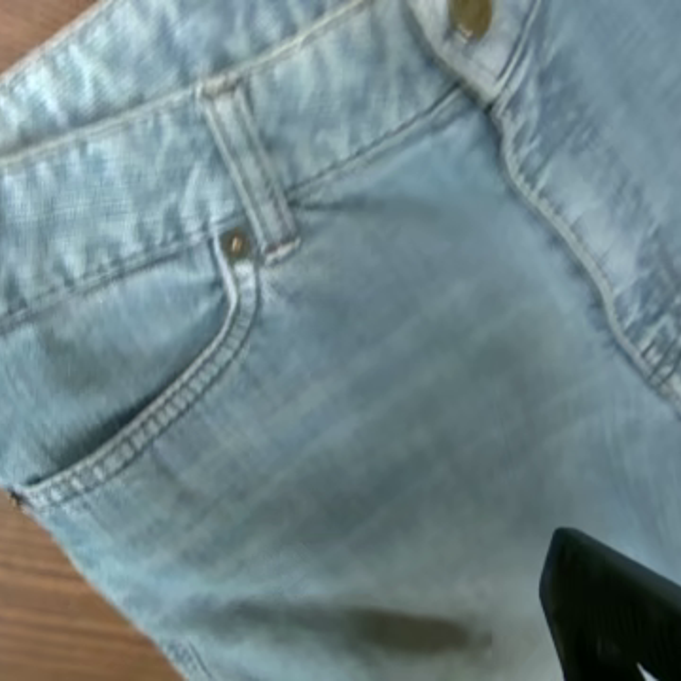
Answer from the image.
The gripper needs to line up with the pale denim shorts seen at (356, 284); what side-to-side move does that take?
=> Right 3.6 centimetres.
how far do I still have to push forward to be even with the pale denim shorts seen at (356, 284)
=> Roughly 12.5 centimetres.
